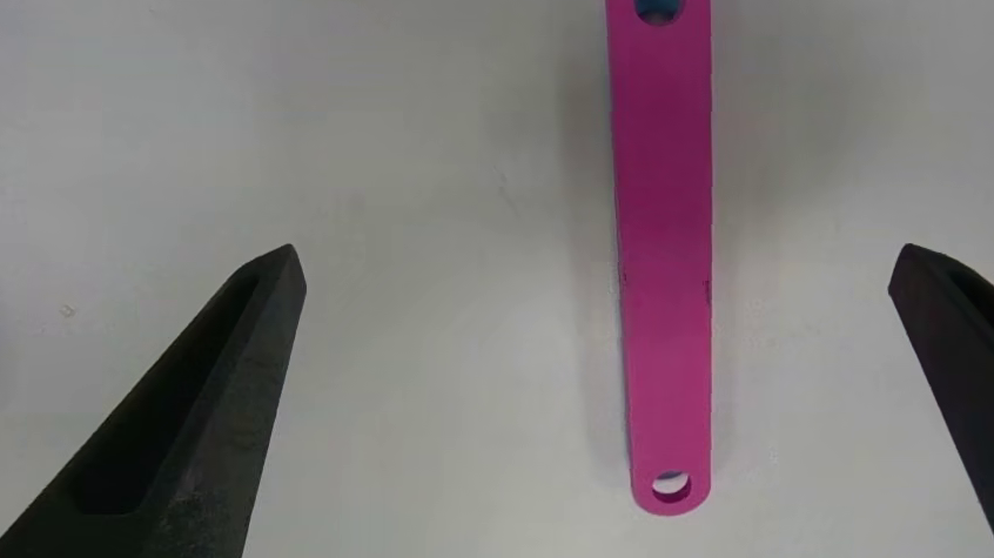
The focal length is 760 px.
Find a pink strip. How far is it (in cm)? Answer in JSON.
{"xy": [660, 52], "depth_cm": 14.7}
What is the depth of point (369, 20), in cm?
15.1
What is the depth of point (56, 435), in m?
0.188
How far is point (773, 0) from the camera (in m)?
0.151
